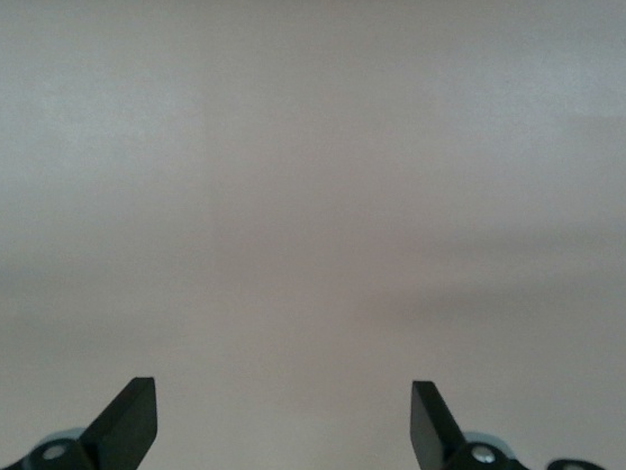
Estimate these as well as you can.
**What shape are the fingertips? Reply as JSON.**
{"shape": "wedge"}

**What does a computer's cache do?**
A cache keeps frequently used data close at hand so it can be accessed faster.

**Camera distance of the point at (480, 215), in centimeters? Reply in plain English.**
It's roughly 57.1 centimetres from the lens.

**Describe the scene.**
A plain, pale greyish-beige surface fills most of the view, with soft reflections and faint shadows. Two dark gripper fingers reach in from the bottom left and bottom right. No separate objects can be seen on the surface.

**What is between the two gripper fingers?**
Only a plain pale surface.

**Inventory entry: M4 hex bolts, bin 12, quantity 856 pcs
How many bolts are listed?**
The entry lists 856 pcs of M4 hex bolts.

